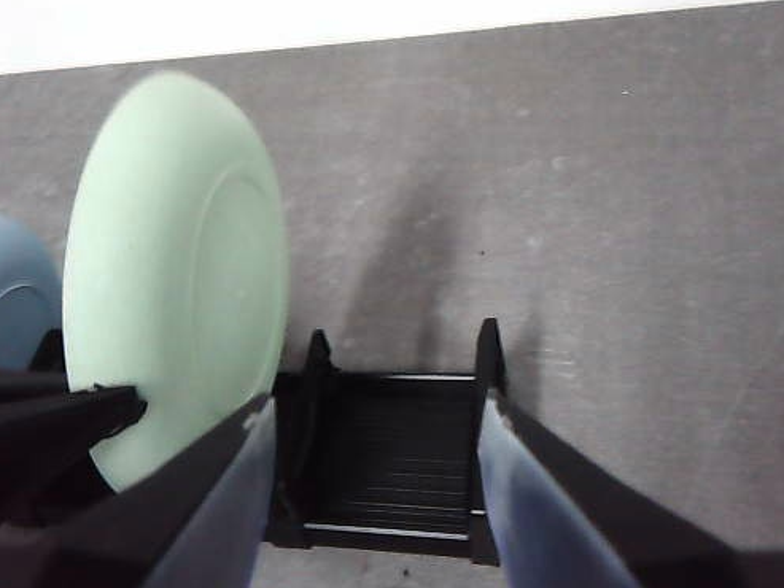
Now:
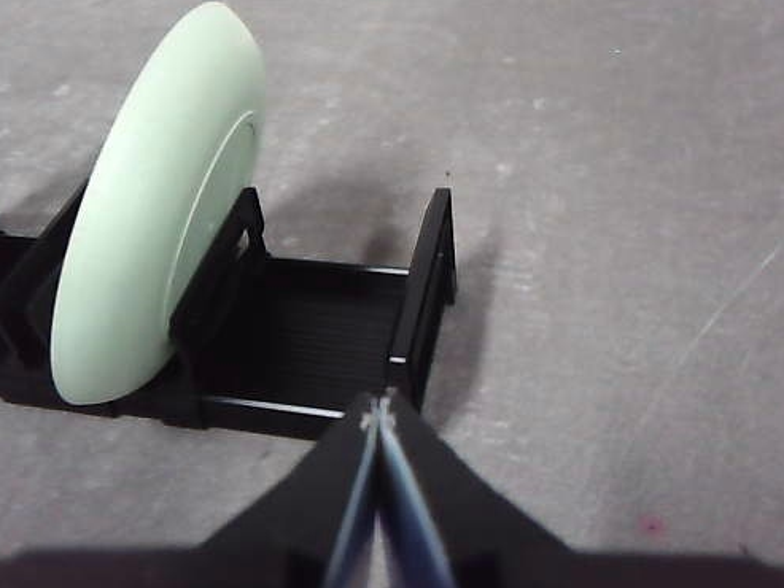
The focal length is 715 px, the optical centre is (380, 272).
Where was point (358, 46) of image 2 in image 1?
[376, 109]
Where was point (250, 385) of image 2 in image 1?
[343, 500]
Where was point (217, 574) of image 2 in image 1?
on the gripper
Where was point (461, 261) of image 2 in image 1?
[509, 352]
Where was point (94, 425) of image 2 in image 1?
hidden
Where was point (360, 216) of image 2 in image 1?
[408, 308]
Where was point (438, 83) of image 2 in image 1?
[458, 147]
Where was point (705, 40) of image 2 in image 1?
[709, 71]
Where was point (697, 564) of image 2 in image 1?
on the gripper
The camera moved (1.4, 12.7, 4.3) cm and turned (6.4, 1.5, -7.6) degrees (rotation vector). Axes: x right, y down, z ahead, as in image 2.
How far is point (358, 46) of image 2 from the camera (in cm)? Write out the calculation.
In image 1: (376, 109)
Lens distortion: small
Without the rotation = (376, 109) rotated by (-6.4, -1.5, 7.6) degrees = (374, 191)
Disparity in y = 191 - 46 = 145 px
Pixels from centre = 191 - 272 = -81 px
Depth = (focal length × move down - pixels from centre × move ahead) / disparity = (715 × 12.7 - (-81) × 4.3) / 145 = (9080.5 - (-348.3)) / 145 = 9428.8 / 145 = 65.0 cm
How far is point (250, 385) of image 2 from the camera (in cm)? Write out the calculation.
In image 1: (343, 500)
Lens distortion: small
Without the rotation = (343, 500) rotated by (-6.4, -1.5, 7.6) degrees = (286, 583)
Disparity in y = 583 - 385 = 198 px
Pixels from centre = 583 - 272 = 311 px
Depth = (focal length × move down - pixels from centre × move ahead) / disparity = (715 × 12.7 - 311 × 4.3) / 198 = (9080.5 - 1337.3) / 198 = 7743.2 / 198 = 39.1 cm
